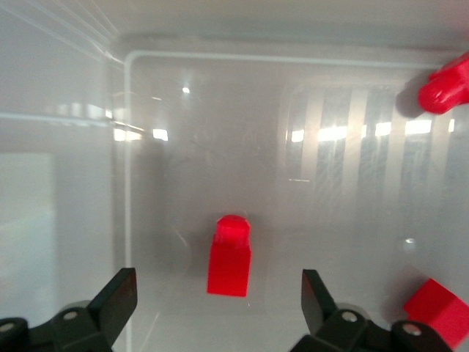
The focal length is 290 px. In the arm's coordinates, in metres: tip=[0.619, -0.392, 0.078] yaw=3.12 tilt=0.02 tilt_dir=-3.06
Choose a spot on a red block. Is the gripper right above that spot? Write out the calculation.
Red block: at (230, 252)
Going straight down, the gripper lands at: (221, 257)
Offset right in the image ≈ 0.007 m
Offset up in the image ≈ 0.003 m
Image right, in the arm's axes = (cos(yaw), sin(yaw)) = (cos(3.12), sin(3.12)) = (-1.000, 0.022)
Image up, in the arm's axes = (-sin(yaw), cos(yaw)) = (-0.022, -1.000)
Move = offset right × image right + offset up × image up = 0.007 × (-1.000, 0.022) + 0.003 × (-0.022, -1.000) = (-0.007, -0.003) m
New position = tip + move = (0.619, -0.392) + (-0.007, -0.003) = (0.612, -0.395) m
Distance to move = √((-0.007)² + (-0.003)²) = 0.008 m
Lined up (within 0.02 m)? 0.008 < 0.02, so yes
